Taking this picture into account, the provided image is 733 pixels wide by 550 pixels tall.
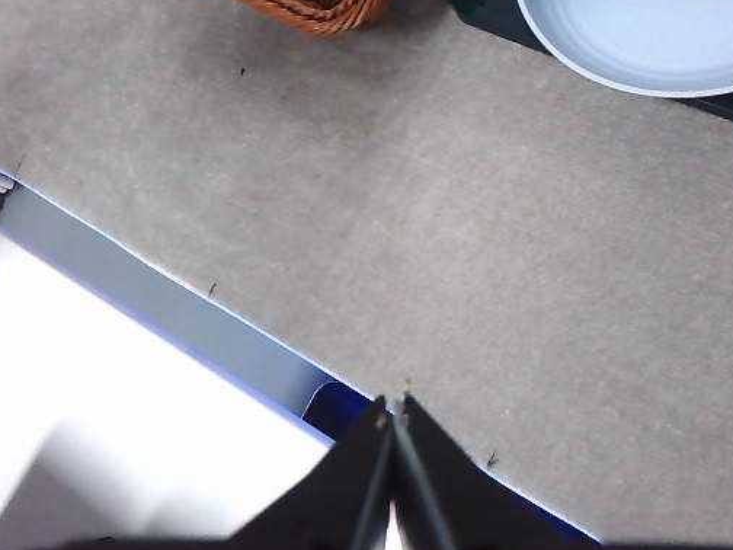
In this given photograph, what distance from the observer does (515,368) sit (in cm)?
36.2

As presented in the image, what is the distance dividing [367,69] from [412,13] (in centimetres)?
4.6

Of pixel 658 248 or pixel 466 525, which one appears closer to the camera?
pixel 466 525

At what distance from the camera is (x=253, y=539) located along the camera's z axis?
0.248 feet

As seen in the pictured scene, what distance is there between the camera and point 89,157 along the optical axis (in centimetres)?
51.9

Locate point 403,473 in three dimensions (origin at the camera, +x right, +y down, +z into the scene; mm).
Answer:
(6, 33, 109)

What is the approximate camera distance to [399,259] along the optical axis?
40.2 cm

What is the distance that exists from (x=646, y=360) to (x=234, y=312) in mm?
256

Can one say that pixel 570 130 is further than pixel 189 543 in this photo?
Yes

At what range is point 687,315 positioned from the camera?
0.333 metres

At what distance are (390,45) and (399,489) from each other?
374 mm

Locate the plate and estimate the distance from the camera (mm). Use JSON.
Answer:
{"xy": [703, 18], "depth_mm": 355}

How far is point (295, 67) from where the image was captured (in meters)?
0.461

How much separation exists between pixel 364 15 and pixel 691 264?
0.237m

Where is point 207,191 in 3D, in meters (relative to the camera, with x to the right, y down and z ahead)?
(-0.112, -0.059, 0.469)

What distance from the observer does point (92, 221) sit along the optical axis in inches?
19.82

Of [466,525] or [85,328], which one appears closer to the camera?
[466,525]

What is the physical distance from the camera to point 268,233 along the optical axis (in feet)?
1.454
